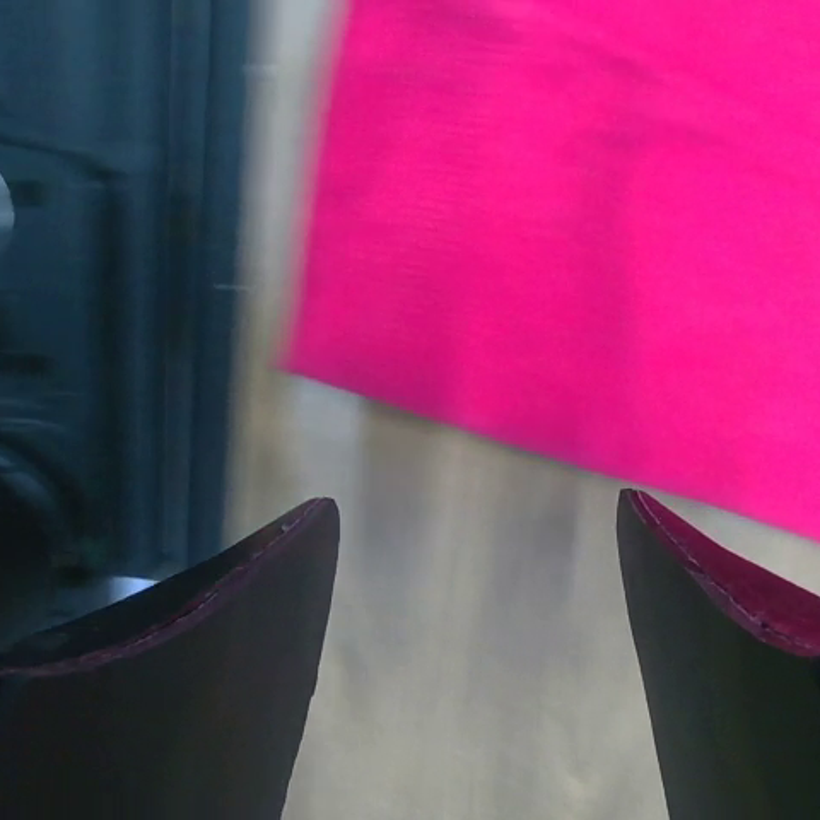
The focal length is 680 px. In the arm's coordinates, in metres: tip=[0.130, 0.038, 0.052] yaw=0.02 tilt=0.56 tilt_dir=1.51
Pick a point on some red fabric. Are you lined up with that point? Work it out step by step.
Red fabric: pixel (706, 248)
Where the gripper would land: (473, 446)
Gap right in the image ≈ 0.057 m
Gap up in the image ≈ 0.052 m
Image right, in the arm's axes = (cos(yaw), sin(yaw)) = (cos(0.02), sin(0.02)) = (1.000, 0.020)
Image up, in the arm's axes = (-sin(yaw), cos(yaw)) = (-0.020, 1.000)
Move = gap right × image right + gap up × image up = 0.057 × (1.000, 0.020) + 0.052 × (-0.020, 1.000) = (0.056, 0.053) m
Goal = tip + move = (0.130, 0.038) + (0.056, 0.053) = (0.186, 0.091) m
Length of the move = √(0.056² + 0.053²) = 0.077 m
Lined up (within 0.02 m)? 0.077 ≥ 0.02, so no
